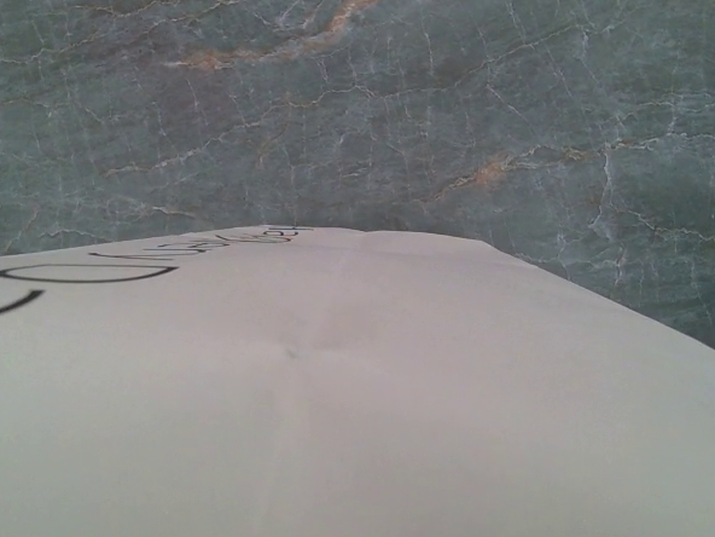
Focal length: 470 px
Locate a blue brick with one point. Can't see any blue brick.
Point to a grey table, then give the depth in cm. (448, 104), 25 cm
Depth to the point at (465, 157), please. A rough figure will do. About 25 cm.
